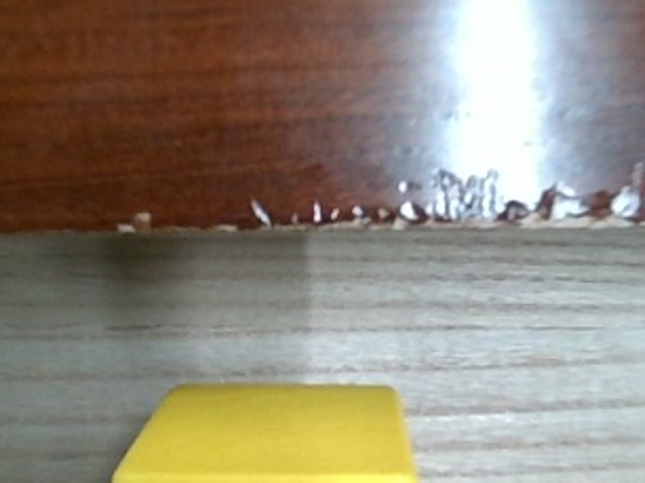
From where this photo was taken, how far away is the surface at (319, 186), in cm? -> 14.9cm
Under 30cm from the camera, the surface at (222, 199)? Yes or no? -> yes
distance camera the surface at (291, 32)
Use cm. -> 15.0cm
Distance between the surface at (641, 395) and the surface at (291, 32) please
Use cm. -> 16.0cm
